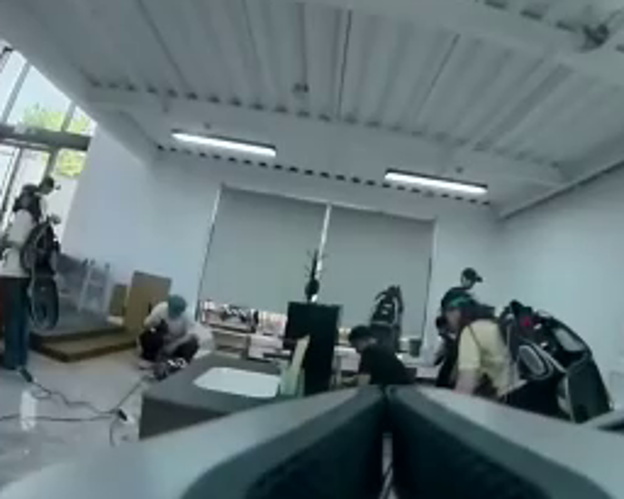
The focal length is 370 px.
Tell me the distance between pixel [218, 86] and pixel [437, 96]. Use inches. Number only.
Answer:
81.7
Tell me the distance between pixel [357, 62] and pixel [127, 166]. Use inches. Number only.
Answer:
152.0
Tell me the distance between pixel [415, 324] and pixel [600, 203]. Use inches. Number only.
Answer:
111.9
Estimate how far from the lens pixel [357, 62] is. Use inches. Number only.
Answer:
101.2
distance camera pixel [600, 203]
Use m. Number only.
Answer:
2.951
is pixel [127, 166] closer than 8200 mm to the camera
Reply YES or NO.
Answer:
YES
